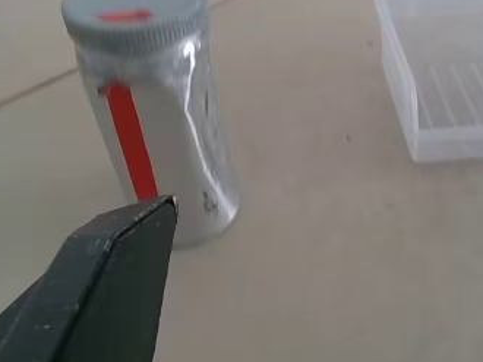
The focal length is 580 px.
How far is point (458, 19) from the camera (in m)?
0.341
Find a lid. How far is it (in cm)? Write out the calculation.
Location: (135, 8)
Endpoints: (63, 15), (206, 3)
Size in pixels = sqrt((206 - 63)**2 + (15 - 3)**2) = 144 px
Real size ~ 4.8 cm
Distance = focal length * real size / size in pixels = 580 * 4.8 / 144 = 19.3 cm
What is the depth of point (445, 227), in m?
0.260
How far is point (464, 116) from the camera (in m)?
0.310
